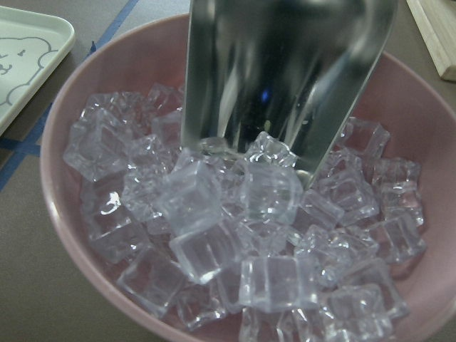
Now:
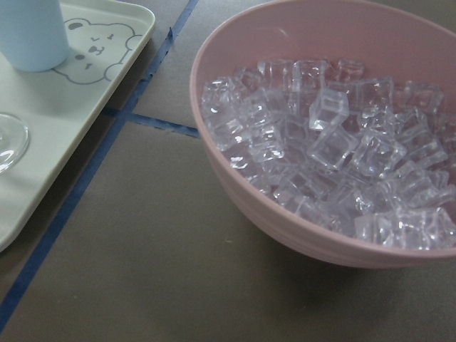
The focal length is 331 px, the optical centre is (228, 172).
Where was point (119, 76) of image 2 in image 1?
[22, 100]
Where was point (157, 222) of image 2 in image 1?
[50, 285]
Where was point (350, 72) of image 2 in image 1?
moved
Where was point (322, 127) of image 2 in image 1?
moved
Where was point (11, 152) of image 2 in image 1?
out of view
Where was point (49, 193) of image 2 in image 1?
out of view
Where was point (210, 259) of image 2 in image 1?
[112, 331]
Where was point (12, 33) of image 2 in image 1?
out of view
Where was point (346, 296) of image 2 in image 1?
out of view
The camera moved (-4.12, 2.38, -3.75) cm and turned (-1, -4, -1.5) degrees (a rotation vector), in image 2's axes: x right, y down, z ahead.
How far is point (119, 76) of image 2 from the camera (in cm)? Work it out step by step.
Same point in image 1: (22, 100)
Lens distortion: small
Without the rotation = (22, 100) rotated by (1, 4, 1.5) degrees = (54, 92)
Parallax in x = 54 - 119 = -65 px
Pixels from centre = 54 - 228 = -174 px
Depth = (focal length * move right - pixels from centre * move ahead) / parallax = (331 * (-4.12) - (-174) * (-3.75)) / (-65) = (-1363.72 - 652.5) / (-65) = -2016.22 / (-65) = 31.0 cm
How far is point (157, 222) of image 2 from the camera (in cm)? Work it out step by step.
Same point in image 1: (50, 285)
Lens distortion: small
Without the rotation = (50, 285) rotated by (1, 4, 1.5) degrees = (77, 271)
Parallax in x = 77 - 157 = -80 px
Pixels from centre = 77 - 228 = -151 px
Depth = (focal length * move right - pixels from centre * move ahead) / parallax = (331 * (-4.12) - (-151) * (-3.75)) / (-80) = (-1363.72 - 566.25) / (-80) = -1929.97 / (-80) = 24.1 cm
